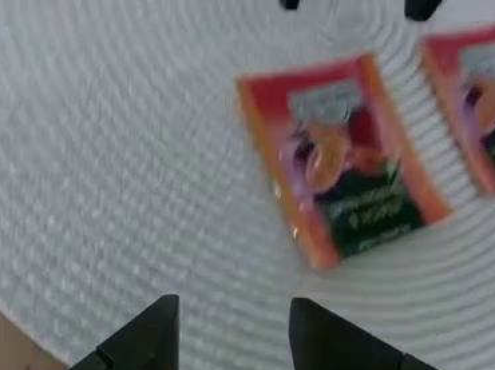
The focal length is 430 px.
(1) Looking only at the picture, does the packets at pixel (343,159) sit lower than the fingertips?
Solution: no
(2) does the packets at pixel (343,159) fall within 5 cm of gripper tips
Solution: no
